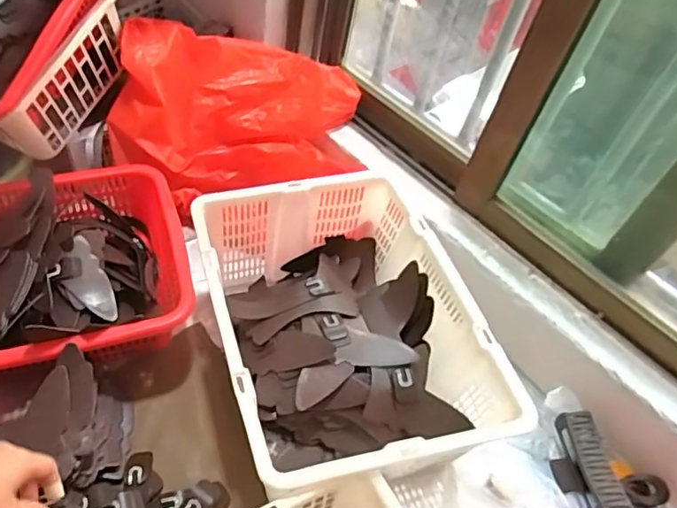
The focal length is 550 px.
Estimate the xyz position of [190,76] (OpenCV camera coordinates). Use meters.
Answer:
(-0.236, -0.281, 0.858)

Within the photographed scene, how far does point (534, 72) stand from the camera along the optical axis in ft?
2.371

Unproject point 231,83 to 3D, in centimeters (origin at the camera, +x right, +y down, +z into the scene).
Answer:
(-17.3, -27.1, 87.4)

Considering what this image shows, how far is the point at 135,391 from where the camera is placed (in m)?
0.716

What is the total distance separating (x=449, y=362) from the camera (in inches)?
27.79

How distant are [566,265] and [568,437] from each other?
0.220m

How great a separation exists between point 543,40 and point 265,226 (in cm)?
40.2

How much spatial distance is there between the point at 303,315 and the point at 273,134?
34.6 centimetres

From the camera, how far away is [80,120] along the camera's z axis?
827 mm

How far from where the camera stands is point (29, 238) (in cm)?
67.4

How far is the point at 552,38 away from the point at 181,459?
2.184 ft

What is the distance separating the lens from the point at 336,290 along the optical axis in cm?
77.2

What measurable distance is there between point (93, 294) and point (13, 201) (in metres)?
0.214

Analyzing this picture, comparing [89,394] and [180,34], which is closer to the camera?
[89,394]

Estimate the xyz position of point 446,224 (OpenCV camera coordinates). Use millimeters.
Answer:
(151, -42, 858)

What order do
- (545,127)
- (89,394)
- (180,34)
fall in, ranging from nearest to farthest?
(89,394), (545,127), (180,34)

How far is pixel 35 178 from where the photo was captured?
746 mm

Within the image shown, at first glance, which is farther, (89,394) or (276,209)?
(276,209)

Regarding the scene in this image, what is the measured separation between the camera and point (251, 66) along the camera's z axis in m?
0.872

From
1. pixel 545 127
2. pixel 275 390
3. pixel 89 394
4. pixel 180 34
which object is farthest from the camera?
pixel 180 34

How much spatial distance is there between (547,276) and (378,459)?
15.45 inches

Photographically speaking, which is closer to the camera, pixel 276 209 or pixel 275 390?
pixel 275 390

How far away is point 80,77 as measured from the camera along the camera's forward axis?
0.785m
